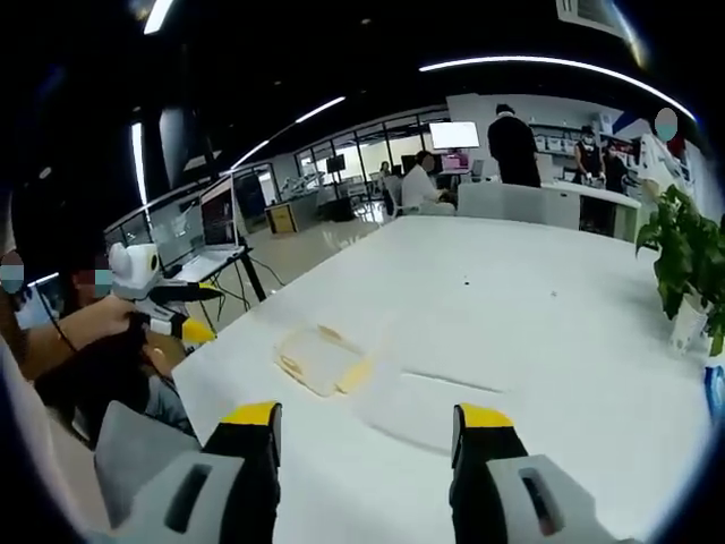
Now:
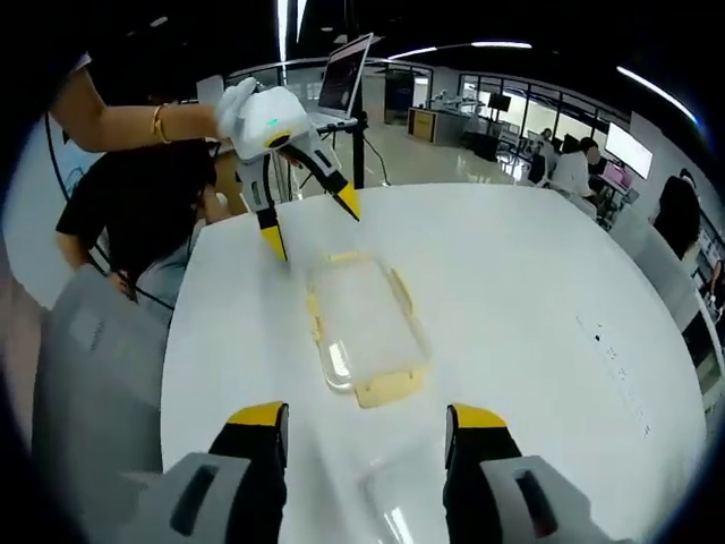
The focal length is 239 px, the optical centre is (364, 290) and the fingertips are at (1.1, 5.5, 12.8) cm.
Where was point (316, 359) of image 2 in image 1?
[303, 388]
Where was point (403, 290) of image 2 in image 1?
[331, 333]
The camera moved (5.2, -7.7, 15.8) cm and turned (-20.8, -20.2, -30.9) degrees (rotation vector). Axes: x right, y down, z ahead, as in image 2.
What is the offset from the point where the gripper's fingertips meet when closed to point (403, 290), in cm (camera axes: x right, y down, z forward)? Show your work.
Match in image 1: (331, 333)
Lens distortion: small
Without the rotation = (331, 333) rotated by (20.8, 20.2, 30.9) degrees = (419, 248)
Parallax in y = 248 - 290 = -42 px
Pixels from centre = 248 - 290 = -42 px
Depth = (focal length * move down - pixels from centre * move ahead) / parallax = (239 * (-7.7) - (-42) * 15.8) / (-42) = (-1840.3 - (-663.6)) / (-42) = -1176.7 / (-42) = 28.0 cm
Right of the camera = (x - centre x) * depth / focal length = (403 - 364) * 28.0 / 239 = 4.6 cm
Down from the camera = (y - centre y) * depth / focal length = (290 - 290) * 28.0 / 239 = 0.0 cm
From the fingertips = (right, down, depth) - fingertips = (4.6, 0.0, 28.0) - (1.1, 5.5, 12.8) = (3.5, -5.5, 15.2) cm
Between the fingers? no
